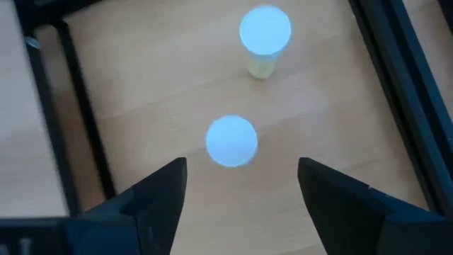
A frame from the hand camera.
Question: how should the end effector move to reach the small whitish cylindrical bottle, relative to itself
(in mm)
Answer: right: 9, then up: 60, then forward: 31

